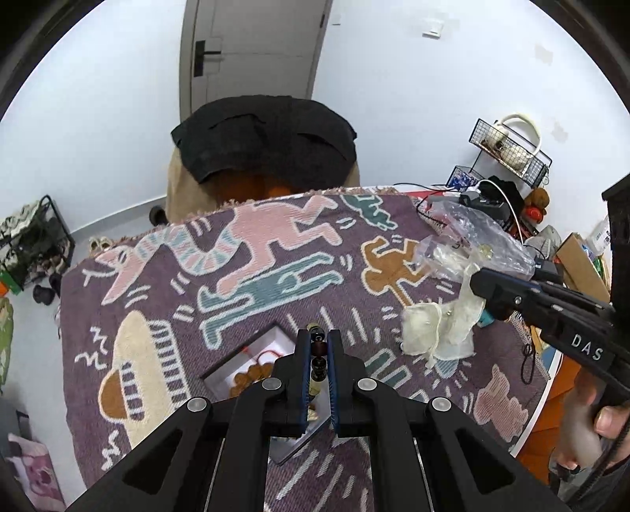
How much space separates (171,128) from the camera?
106.3 centimetres

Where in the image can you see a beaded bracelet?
(318, 357)

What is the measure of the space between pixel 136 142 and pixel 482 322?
1.75 meters

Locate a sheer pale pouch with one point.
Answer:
(437, 327)

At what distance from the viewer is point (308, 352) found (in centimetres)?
10.1

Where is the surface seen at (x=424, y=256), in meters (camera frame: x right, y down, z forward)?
(0.186, -0.030, 0.391)

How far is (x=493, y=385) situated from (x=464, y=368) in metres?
0.07

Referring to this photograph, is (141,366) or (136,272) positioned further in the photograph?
(136,272)

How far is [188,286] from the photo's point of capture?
0.32m

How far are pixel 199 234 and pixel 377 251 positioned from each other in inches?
12.26

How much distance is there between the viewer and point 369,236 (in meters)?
0.46

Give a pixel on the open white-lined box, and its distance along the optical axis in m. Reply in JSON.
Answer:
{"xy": [252, 368], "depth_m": 0.253}

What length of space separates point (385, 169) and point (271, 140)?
770 mm

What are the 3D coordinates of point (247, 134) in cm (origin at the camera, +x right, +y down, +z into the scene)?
(-16.0, -32.1, 47.5)

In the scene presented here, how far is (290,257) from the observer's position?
1.269ft

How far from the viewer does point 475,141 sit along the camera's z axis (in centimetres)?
56.0

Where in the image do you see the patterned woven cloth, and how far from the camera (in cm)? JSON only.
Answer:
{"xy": [165, 275], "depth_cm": 32.0}

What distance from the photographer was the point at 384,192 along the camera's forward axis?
585 millimetres

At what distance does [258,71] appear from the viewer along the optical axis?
1066 mm

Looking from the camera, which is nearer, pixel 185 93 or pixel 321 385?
pixel 321 385

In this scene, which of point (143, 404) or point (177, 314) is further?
point (177, 314)
